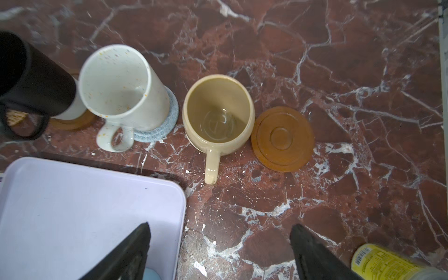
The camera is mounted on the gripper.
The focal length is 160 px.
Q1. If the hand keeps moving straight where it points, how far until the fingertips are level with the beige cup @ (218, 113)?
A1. Around 20.8 cm forward.

